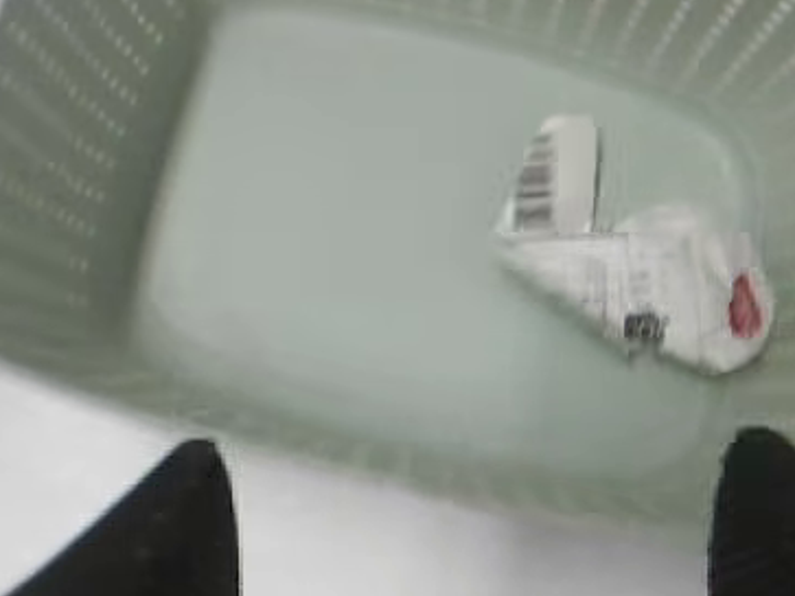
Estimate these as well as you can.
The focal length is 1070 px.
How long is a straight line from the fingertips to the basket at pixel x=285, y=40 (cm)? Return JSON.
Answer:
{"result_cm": 21.2}
